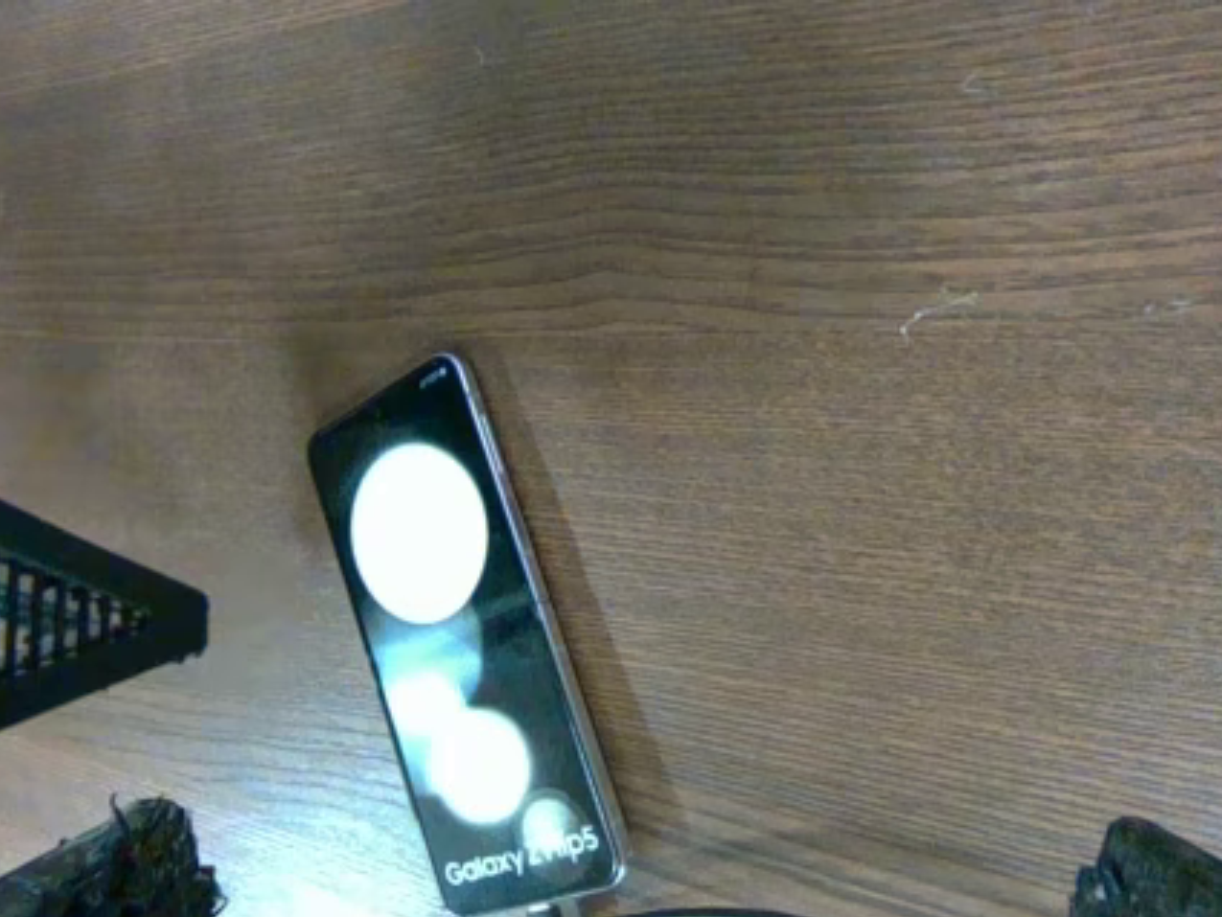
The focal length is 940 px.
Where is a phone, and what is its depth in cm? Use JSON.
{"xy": [510, 791], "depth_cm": 27.5}
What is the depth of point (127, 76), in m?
0.363
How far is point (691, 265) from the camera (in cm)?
25.4
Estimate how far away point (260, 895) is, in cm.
34.7
